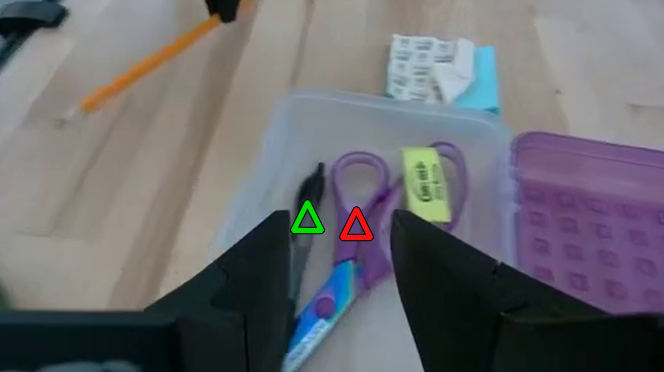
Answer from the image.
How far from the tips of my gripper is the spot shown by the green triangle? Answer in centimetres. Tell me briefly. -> 11.9 cm.
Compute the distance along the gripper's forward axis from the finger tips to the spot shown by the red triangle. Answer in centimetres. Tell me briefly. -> Estimated 9.6 cm.
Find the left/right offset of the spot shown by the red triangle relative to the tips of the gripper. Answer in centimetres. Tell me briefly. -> For the spot shown by the red triangle: 1.9 cm right.
